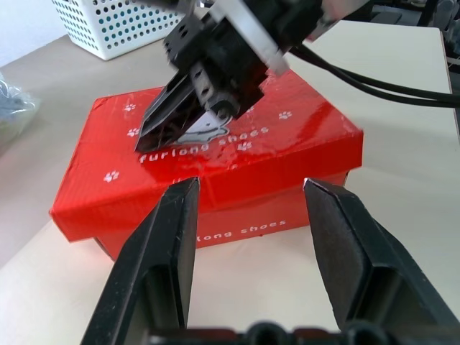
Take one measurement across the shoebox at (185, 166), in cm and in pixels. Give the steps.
Real size ~ 20.3 cm
Edge pixels: (61, 183), (362, 143)
Size in the image = sqrt((362 - 61)**2 + (183 - 143)**2) = 304 px
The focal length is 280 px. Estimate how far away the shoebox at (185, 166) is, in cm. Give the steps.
Distance = focal length * real size / size in the image = 280 * 20.3 / 304 = 18.7 cm
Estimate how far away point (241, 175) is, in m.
0.18
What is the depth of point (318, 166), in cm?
18.8
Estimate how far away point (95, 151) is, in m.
0.21
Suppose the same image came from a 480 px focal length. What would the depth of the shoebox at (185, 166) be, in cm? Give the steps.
Distance = focal length * real size / size in the image = 480 * 20.3 / 304 = 32.1 cm
